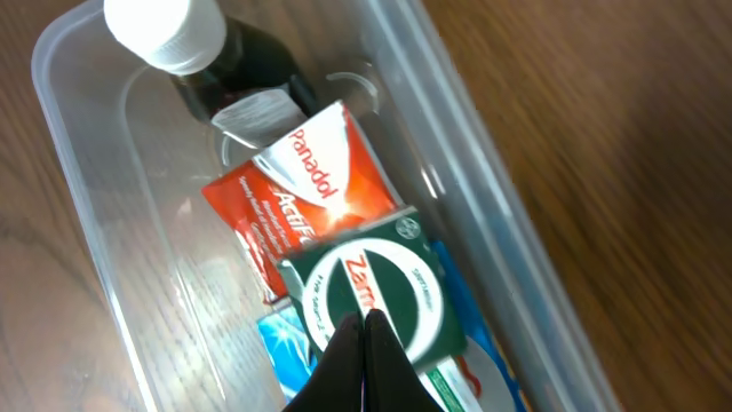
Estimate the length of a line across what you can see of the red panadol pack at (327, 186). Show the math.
True span ~ 7.7 cm
Endpoints: (242, 243), (374, 156)
Span in pixels = sqrt((374 - 242)**2 + (243 - 156)**2) = 158 px
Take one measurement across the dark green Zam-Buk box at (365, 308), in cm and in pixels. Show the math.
True span ~ 6.1 cm
Endpoints: (307, 332), (443, 277)
Span in pixels = sqrt((443 - 307)**2 + (332 - 277)**2) = 147 px
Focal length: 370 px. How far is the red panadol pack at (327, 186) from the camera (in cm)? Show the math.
Depth = focal length * true span / span in pixels = 370 * 7.7 / 158 = 18.0 cm
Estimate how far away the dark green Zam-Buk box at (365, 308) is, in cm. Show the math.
Depth = focal length * true span / span in pixels = 370 * 6.1 / 147 = 15.4 cm
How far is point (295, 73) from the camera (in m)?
0.180
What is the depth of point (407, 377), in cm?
6.2
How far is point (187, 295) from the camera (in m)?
0.224
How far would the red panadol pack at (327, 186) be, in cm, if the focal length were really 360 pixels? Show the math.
Depth = focal length * true span / span in pixels = 360 * 7.7 / 158 = 17.5 cm
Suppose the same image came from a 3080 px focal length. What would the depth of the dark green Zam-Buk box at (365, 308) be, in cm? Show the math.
Depth = focal length * true span / span in pixels = 3080 * 6.1 / 147 = 127.8 cm
